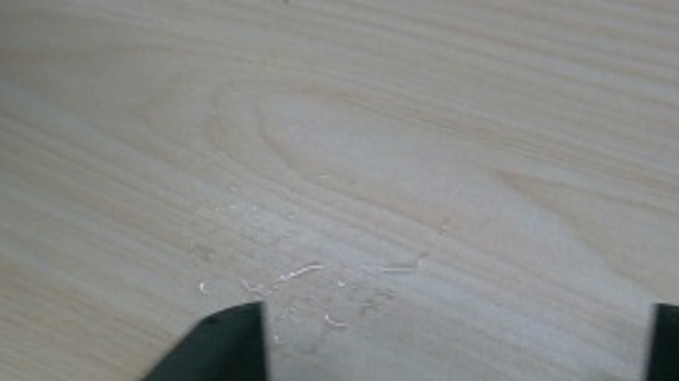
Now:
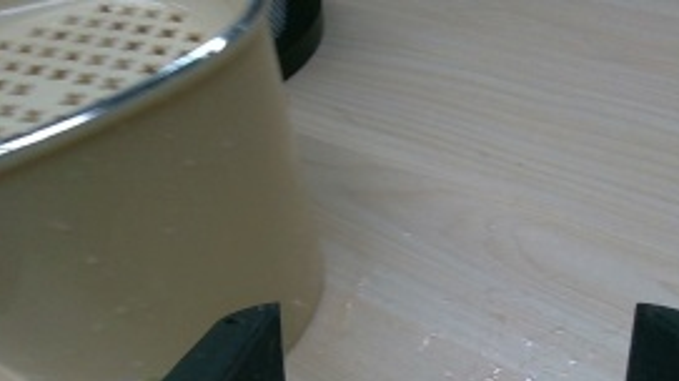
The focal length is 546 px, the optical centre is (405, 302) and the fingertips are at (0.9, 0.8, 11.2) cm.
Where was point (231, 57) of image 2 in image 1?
out of view
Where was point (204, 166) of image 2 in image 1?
out of view
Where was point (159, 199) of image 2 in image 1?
out of view
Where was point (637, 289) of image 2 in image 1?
[457, 187]
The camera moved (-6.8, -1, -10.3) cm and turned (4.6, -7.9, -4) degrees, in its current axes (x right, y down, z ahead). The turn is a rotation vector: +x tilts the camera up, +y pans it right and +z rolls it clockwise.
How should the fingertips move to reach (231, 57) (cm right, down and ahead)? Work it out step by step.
Same point in image 1: out of view, so can't triangulate
Estimated depth ≈ 13.5 cm
Right of the camera = (x − centre x) × depth ÷ focal length = (231 − 405) × 13.5 ÷ 546 = -4.3 cm
Down from the camera = (y − centre y) × depth ÷ focal length = (57 − 302) × 13.5 ÷ 546 = -6.1 cm
Offset = (right, down, depth) − fingertips = (-4.3, -6.1, 13.5) − (0.9, 0.8, 11.2) = (-5.2, -6.9, 2.3) cm
Between the fingers? no
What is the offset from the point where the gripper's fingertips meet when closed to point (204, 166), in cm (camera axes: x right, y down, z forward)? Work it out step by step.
Same point in image 1: out of view, so can't triangulate
Estimated depth ≈ 14.6 cm
Right of the camera = (x − centre x) × depth ÷ focal length = (204 − 405) × 14.6 ÷ 546 = -5.4 cm
Down from the camera = (y − centre y) × depth ÷ focal length = (166 − 302) × 14.6 ÷ 546 = -3.6 cm
Offset = (right, down, depth) − fingertips = (-5.4, -3.6, 14.6) − (0.9, 0.8, 11.2) = (-6.3, -4.4, 3.4) cm
Between the fingers? no
